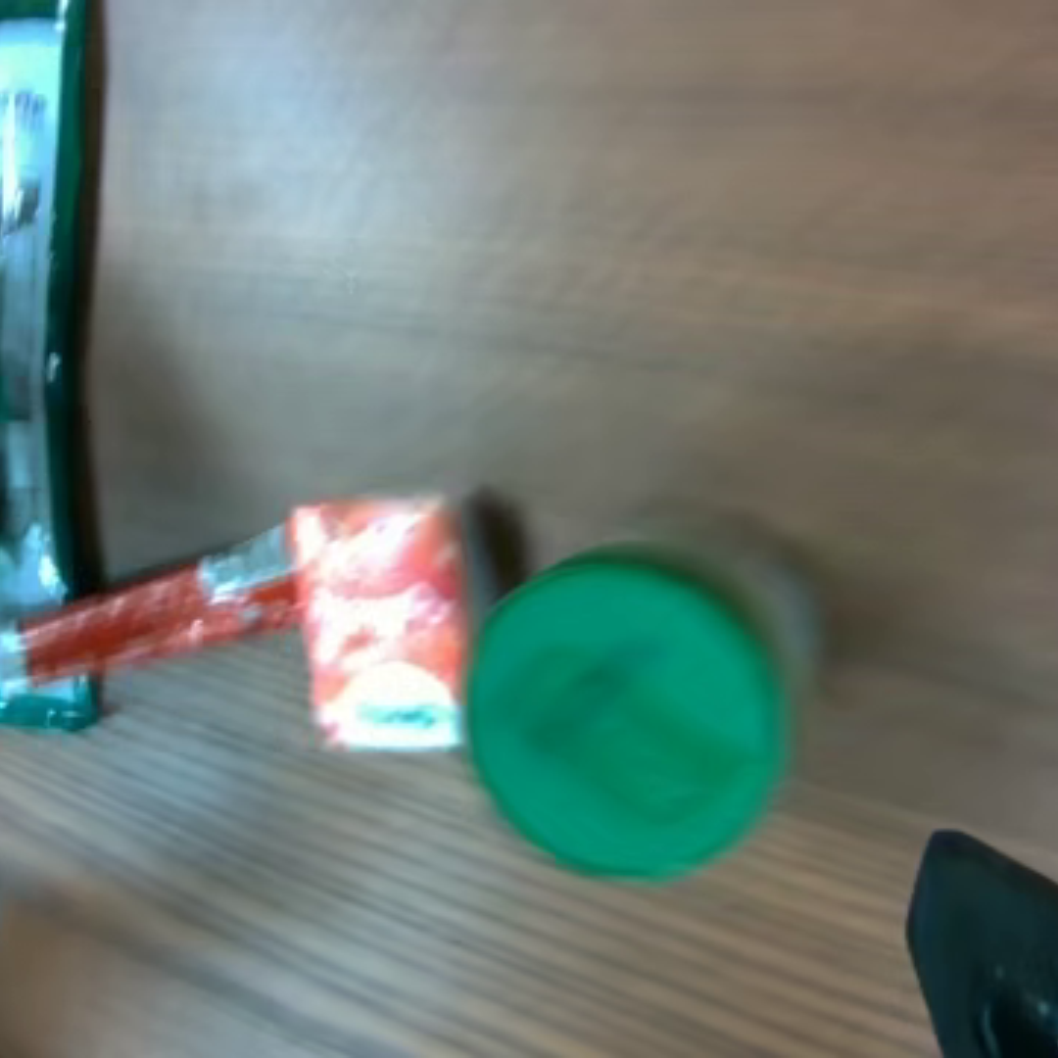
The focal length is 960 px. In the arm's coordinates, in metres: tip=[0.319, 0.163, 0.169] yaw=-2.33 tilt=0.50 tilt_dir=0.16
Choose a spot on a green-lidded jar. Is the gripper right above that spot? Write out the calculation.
Green-lidded jar: pixel (642, 680)
Spot straight below the gripper: (652, 649)
Gap right in the picture ≈ -0.002 m
Gap up in the picture ≈ -0.006 m
Picture right, in the arm's axes = (cos(yaw), sin(yaw)) = (cos(-2.33), sin(-2.33)) = (-0.688, -0.725)
Picture up, in the arm's axes = (-sin(yaw), cos(yaw)) = (0.725, -0.688)
Move = gap right * picture right + gap up * picture up = -0.002 * (-0.688, -0.725) + (-0.006) * (0.725, -0.688) = (-0.003, 0.006) m
Target = tip + move = (0.319, 0.163) + (-0.003, 0.006) = (0.316, 0.169) m
Length of the move = sqrt((-0.003)^2 + 0.006^2) = 0.007 m
Lined up (within 0.02 m)? 0.007 < 0.02, so yes
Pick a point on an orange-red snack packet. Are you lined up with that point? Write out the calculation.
Orange-red snack packet: pixel (380, 548)
Spot straight below the gripper: (652, 649)
Gap right in the picture ≈ -0.089 m
Gap up in the picture ≈ 0.005 m
Picture right, in the arm's axes = (cos(yaw), sin(yaw)) = (cos(-2.33), sin(-2.33)) = (-0.688, -0.725)
Picture up, in the arm's axes = (-sin(yaw), cos(yaw)) = (0.725, -0.688)
Move = gap right * picture right + gap up * picture up = -0.089 * (-0.688, -0.725) + 0.005 * (0.725, -0.688) = (0.065, 0.061) m
Target = tip + move = (0.319, 0.163) + (0.065, 0.061) = (0.384, 0.224) m
Length of the move = sqrt(0.065^2 + 0.061^2) = 0.089 m
Lined up (within 0.02 m)? 0.089 >= 0.02, so no
